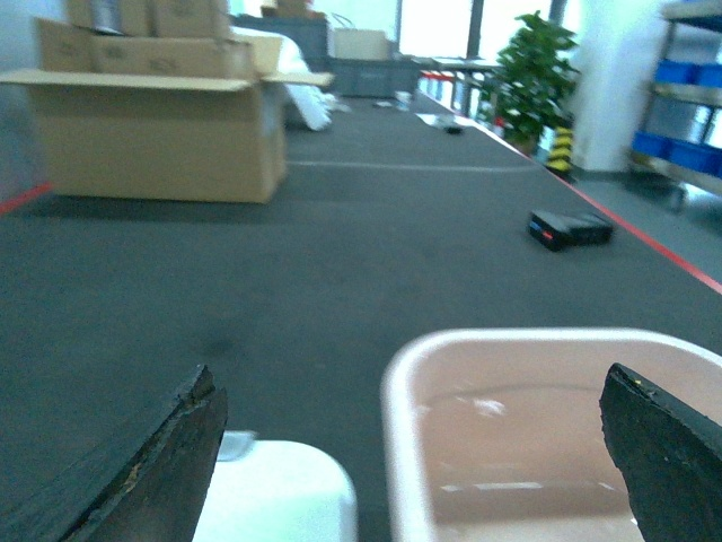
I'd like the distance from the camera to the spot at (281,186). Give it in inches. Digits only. 43.7
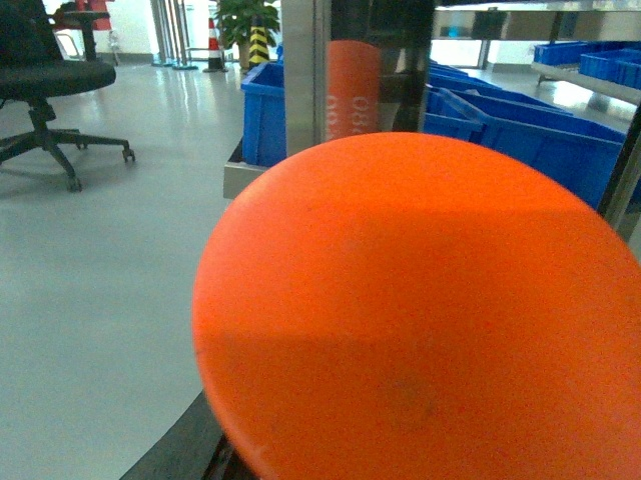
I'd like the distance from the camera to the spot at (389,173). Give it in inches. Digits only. 2.9
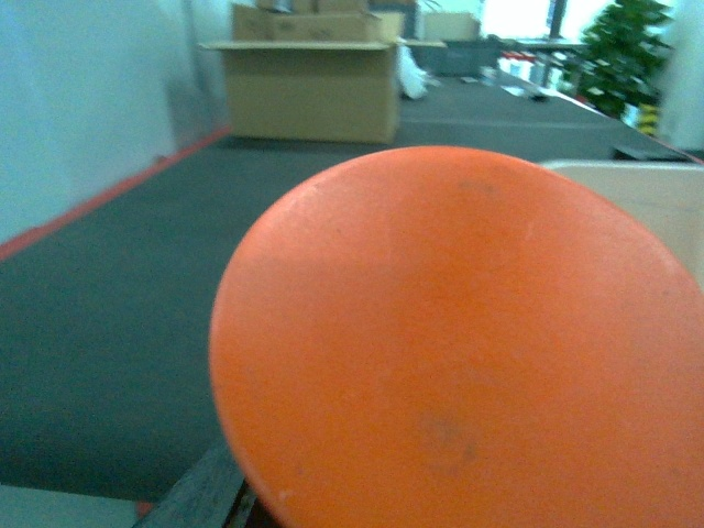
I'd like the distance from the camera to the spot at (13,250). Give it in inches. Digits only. 26.3
